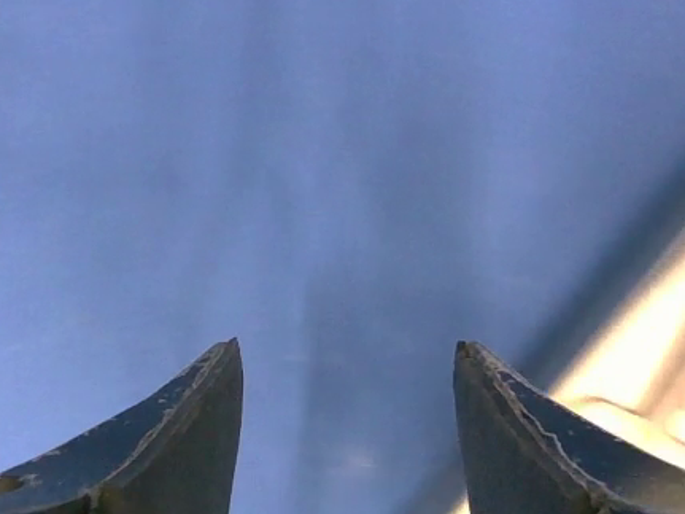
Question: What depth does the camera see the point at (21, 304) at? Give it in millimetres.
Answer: 191

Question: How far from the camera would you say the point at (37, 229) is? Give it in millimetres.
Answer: 190

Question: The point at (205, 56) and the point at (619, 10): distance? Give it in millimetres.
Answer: 115

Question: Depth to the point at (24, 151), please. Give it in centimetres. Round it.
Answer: 19

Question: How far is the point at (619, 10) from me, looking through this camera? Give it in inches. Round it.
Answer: 7

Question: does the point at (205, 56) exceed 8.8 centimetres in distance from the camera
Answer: Yes

